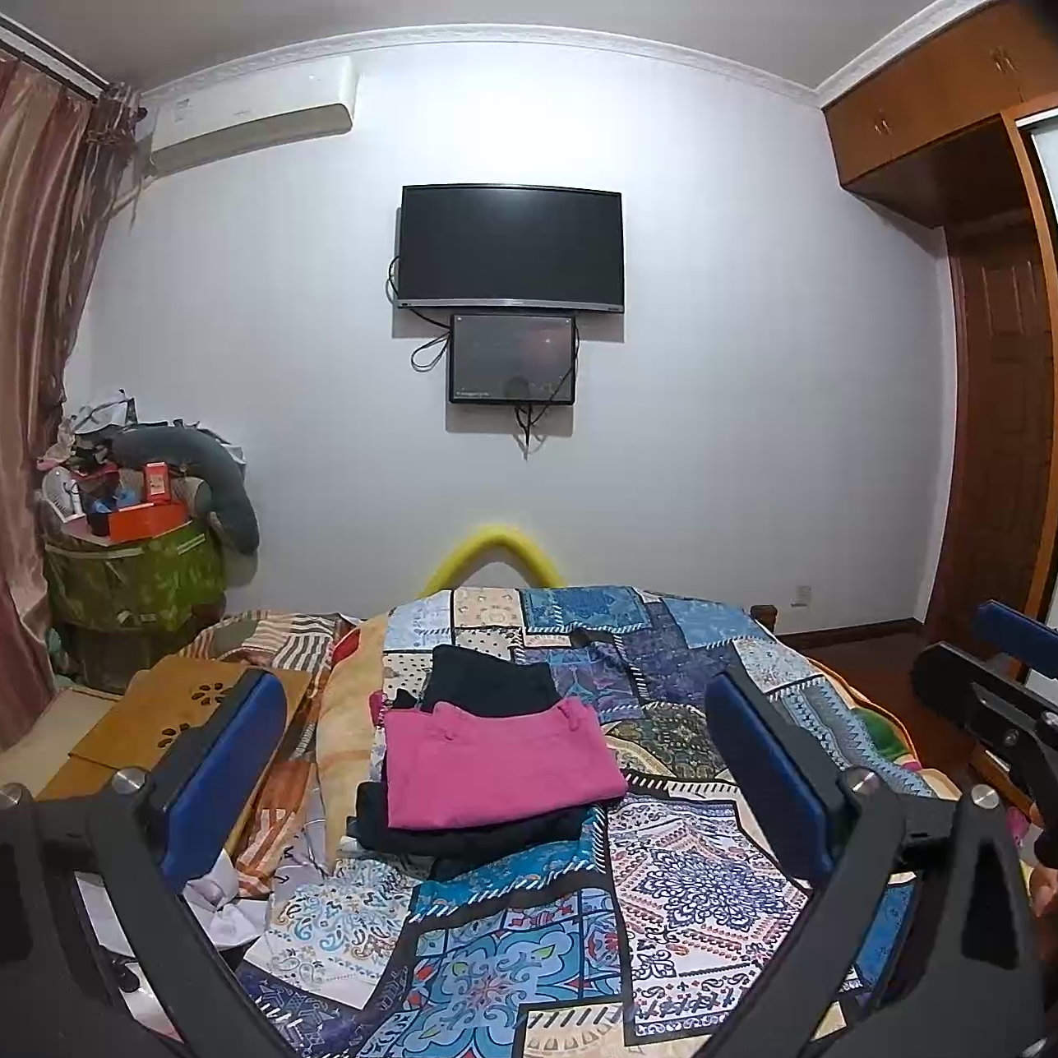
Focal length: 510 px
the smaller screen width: 1.3 feet
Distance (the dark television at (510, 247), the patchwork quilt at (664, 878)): 5.4 feet
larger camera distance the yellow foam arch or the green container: the yellow foam arch
